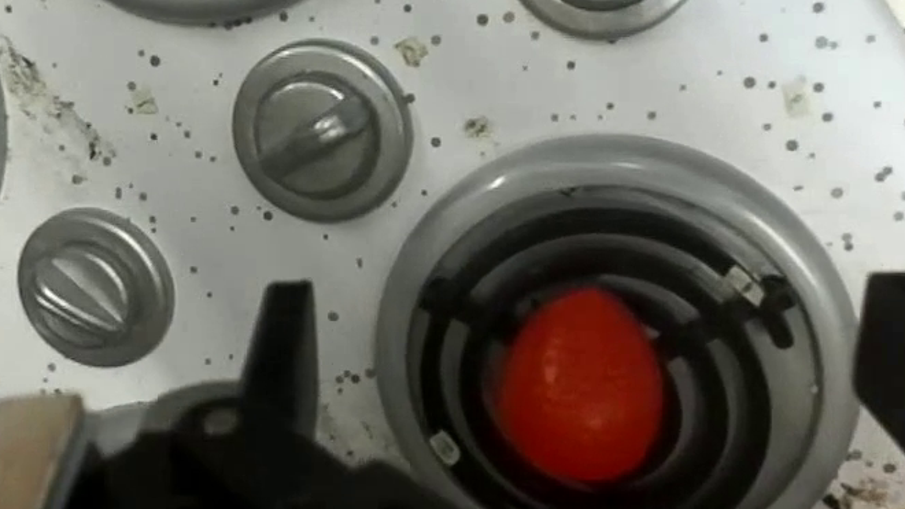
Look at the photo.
Question: Tell me how far it is between the toy at (x=582, y=387) and the burner at (x=613, y=159). Roughly is fine. Don't use digits.
Answer: Six centimetres

Question: Tell me the width of the toy at (x=582, y=387) in the real world. Roughly is fine. Don't use digits.
Answer: Five centimetres

Question: How far away from the viewer does the knob at (x=322, y=131) sit? Roughly is fine. Don't use digits.
Answer: Twenty-eight centimetres

